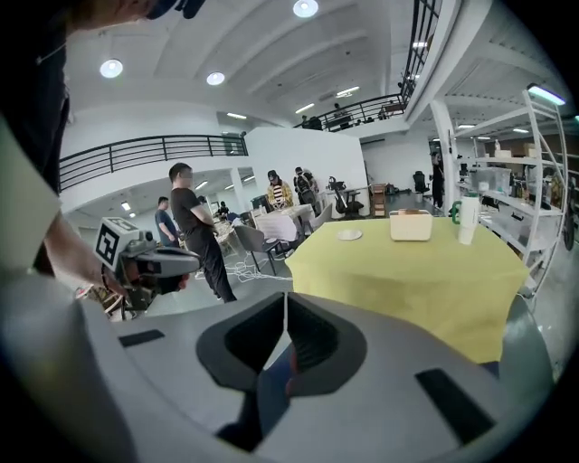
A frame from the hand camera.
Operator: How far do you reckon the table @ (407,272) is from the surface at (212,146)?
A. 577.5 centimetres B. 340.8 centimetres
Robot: A. 577.5 centimetres
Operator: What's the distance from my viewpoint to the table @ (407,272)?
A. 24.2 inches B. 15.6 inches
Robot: B. 15.6 inches
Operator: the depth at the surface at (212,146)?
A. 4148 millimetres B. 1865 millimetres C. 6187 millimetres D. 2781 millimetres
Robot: A. 4148 millimetres
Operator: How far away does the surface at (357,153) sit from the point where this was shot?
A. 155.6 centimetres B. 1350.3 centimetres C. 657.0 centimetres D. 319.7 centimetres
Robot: D. 319.7 centimetres
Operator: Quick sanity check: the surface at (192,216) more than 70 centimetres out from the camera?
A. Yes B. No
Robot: A. Yes
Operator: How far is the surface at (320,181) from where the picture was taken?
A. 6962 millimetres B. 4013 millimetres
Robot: B. 4013 millimetres
